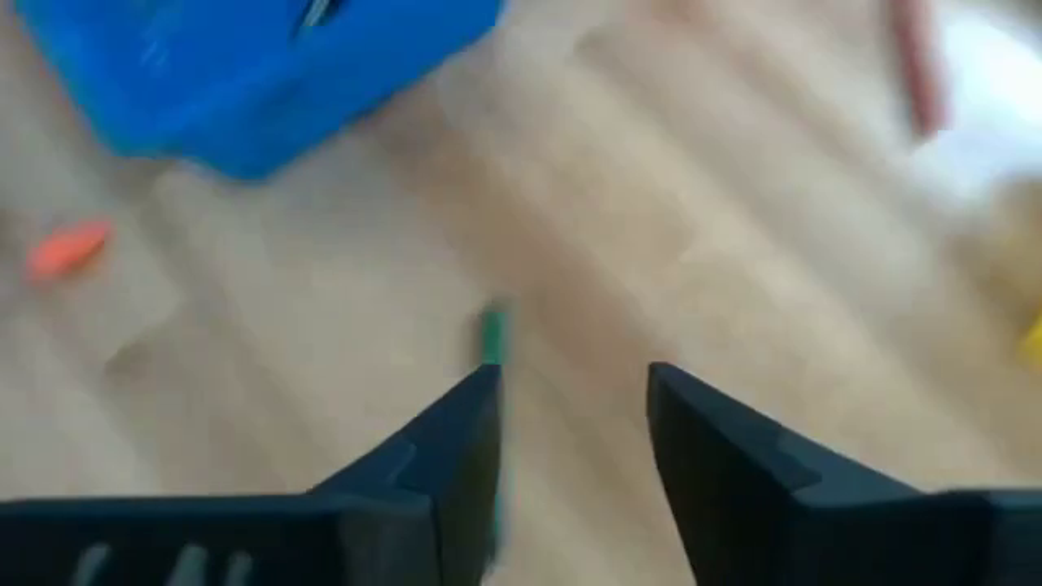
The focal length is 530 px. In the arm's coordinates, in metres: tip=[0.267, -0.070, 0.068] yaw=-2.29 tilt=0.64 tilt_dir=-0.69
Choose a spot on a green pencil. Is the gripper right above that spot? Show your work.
Green pencil: at (492, 334)
Spot straight below the gripper: (564, 410)
Error right in the image ≈ -0.026 m
Error up in the image ≈ 0.027 m
Image right, in the arm's axes = (cos(yaw), sin(yaw)) = (cos(-2.29), sin(-2.29)) = (-0.659, -0.752)
Image up, in the arm's axes = (-sin(yaw), cos(yaw)) = (0.752, -0.659)
Move = error right × image right + error up × image up = -0.026 × (-0.659, -0.752) + 0.027 × (0.752, -0.659) = (0.037, 0.002) m
Goal = tip + move = (0.267, -0.070) + (0.037, 0.002) = (0.304, -0.068) m
Length of the move = √(0.037² + 0.002²) = 0.037 m
Lined up (within 0.02 m)? 0.037 ≥ 0.02, so no
